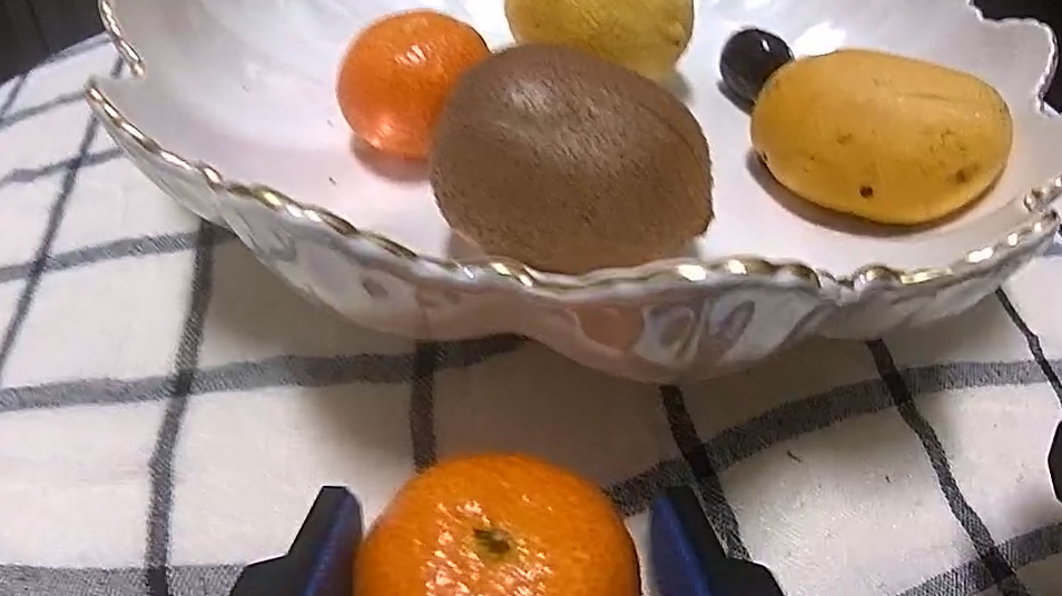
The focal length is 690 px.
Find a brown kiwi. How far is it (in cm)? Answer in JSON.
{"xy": [566, 161], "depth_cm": 13.3}
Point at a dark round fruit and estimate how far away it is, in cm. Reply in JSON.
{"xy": [757, 56], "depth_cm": 20.2}
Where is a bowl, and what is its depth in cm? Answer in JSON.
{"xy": [219, 106], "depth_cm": 17.6}
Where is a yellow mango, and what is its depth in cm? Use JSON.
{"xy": [862, 131], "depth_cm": 15.6}
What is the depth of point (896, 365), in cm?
16.1
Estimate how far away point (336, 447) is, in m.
0.147
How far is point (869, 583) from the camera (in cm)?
12.6
